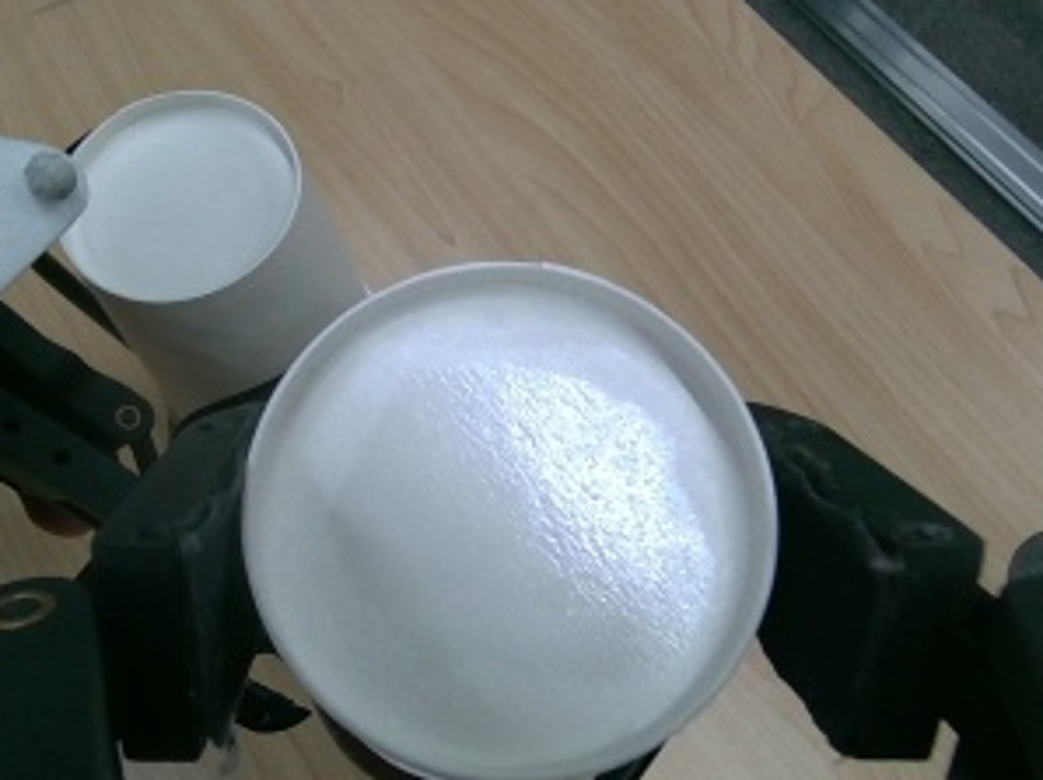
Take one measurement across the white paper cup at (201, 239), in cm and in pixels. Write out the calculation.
Actual size ≈ 5.1 cm
Endpoints: (105, 304), (303, 173)
Apparent size = √((303 − 105)² + (304 − 173)²) = 237 px
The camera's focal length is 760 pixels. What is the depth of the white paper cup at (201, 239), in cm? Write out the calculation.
Depth = focal length × actual size / apparent size = 760 × 5.1 / 237 = 16.4 cm
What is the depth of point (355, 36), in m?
0.367
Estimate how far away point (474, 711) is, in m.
0.075
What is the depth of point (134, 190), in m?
0.167
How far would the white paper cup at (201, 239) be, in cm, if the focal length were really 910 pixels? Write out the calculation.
Depth = focal length × actual size / apparent size = 910 × 5.1 / 237 = 19.6 cm
